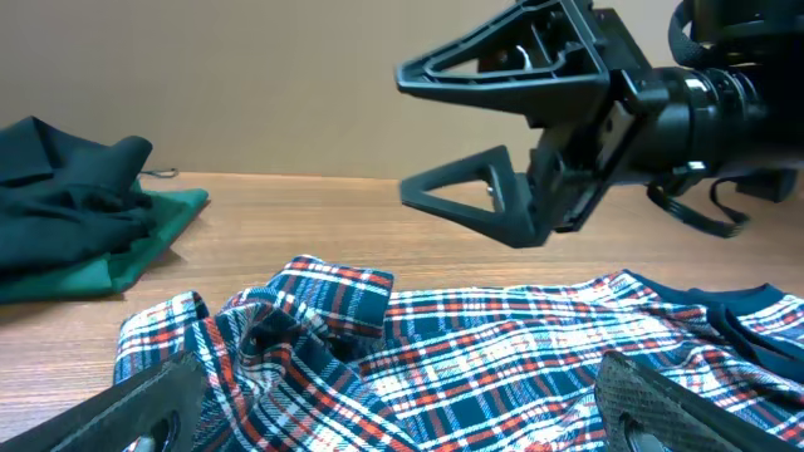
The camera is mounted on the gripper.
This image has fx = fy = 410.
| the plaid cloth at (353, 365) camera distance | 29.7 cm. |
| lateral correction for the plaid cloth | 3.6 cm to the left. |
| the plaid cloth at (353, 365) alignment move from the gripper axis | 3.6 cm to the left; 15.0 cm down. |
